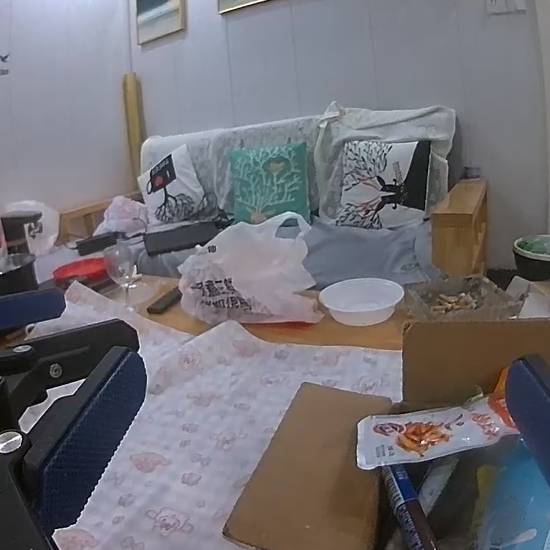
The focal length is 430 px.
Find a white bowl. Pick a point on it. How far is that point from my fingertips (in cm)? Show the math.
Where the fingertips would meet: pixel (325, 349), depth ≈ 12.9 cm
White bowl: pixel (355, 302), depth ≈ 70.0 cm
Ahead = object depth - fingertip depth = 70.0 - 12.9 = 57.1 cm
Right of the fingertips ≈ 5.5 cm
Down from the fingertips ≈ 8.1 cm
Distance = √(ahead² + right² + down²) = √(57.1² + 5.5² + 8.1²) = 57.9 cm
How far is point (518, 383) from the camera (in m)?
0.104
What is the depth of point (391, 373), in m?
0.530
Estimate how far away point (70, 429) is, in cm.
7.3
